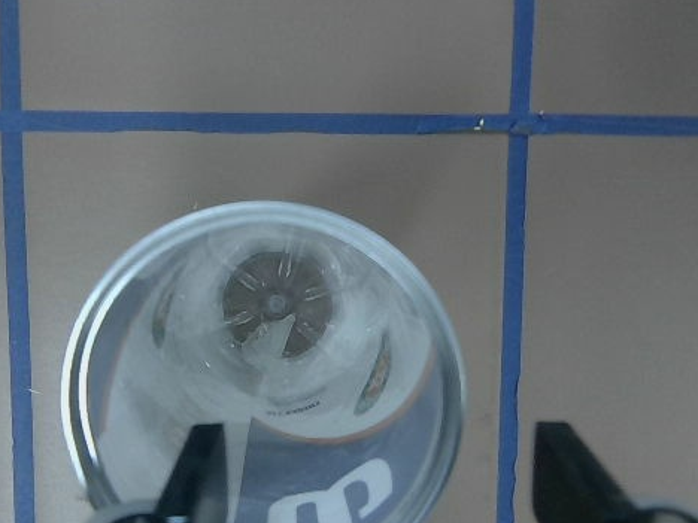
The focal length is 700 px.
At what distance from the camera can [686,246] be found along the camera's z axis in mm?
357

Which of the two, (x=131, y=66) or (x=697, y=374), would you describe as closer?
(x=131, y=66)

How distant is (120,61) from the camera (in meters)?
0.33

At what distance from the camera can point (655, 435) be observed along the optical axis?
35.9cm

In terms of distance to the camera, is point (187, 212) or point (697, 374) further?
point (697, 374)

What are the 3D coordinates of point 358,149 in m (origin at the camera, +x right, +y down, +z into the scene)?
(0.005, -0.054, 0.341)

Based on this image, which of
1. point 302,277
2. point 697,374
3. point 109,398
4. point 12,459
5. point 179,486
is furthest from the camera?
point 697,374

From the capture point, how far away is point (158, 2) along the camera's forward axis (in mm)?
331

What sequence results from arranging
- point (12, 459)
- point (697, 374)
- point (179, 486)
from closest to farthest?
point (179, 486)
point (12, 459)
point (697, 374)

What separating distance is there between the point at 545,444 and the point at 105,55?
278 millimetres

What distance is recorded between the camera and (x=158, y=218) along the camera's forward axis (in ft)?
1.10

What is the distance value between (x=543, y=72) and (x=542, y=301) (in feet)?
0.37

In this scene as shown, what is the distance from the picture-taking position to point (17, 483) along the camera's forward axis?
0.33m

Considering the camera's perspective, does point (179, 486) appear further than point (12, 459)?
No

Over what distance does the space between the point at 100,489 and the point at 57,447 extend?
190mm

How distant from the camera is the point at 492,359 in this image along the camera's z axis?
350 millimetres

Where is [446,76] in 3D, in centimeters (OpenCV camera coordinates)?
(4.7, -9.0, 34.4)

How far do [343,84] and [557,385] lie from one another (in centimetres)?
18.4

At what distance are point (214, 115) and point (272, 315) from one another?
102 millimetres

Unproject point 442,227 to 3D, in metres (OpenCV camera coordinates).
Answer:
(0.046, -0.017, 0.346)

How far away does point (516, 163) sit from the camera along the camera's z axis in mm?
348

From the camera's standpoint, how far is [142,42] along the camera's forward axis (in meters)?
0.33

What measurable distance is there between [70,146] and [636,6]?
28.2 centimetres
